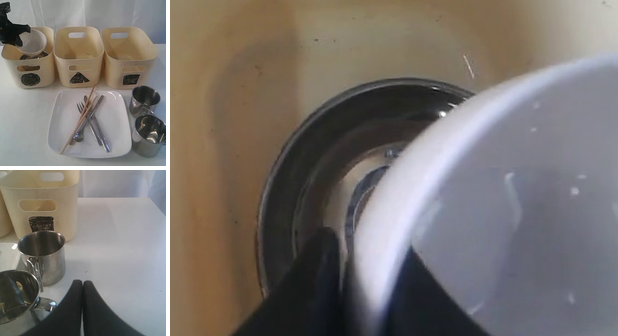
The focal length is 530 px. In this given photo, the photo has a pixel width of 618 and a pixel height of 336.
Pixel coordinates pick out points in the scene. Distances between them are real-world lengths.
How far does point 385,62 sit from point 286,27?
5.4cm

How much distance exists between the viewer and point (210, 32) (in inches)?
9.19

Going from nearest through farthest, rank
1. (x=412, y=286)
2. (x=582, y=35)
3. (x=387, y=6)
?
(x=412, y=286)
(x=582, y=35)
(x=387, y=6)

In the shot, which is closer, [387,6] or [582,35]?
[582,35]

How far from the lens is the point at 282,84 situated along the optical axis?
0.853 ft

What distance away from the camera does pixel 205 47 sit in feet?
0.78

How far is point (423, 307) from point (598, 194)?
9.2 cm

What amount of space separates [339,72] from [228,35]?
0.06m

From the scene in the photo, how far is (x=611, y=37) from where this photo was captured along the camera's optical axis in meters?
0.20

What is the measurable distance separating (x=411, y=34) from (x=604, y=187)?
14.9 centimetres

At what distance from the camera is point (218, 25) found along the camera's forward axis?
233 mm

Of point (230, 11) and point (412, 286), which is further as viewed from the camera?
point (230, 11)

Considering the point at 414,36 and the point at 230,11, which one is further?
the point at 414,36

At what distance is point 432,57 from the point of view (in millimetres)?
281

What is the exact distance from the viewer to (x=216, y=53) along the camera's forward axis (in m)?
0.24

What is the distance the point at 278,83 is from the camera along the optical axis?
0.26 meters

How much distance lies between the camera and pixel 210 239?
24.6cm

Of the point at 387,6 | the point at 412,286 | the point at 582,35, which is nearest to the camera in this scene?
the point at 412,286

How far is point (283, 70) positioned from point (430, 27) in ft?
0.26

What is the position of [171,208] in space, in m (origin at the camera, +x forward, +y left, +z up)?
(0.247, 0.104, -0.019)

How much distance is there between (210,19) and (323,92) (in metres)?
0.07

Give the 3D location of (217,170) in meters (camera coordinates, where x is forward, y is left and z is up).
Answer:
(0.249, 0.083, -0.001)

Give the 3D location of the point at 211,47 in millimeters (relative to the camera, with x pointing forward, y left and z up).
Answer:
(240, 84, 56)
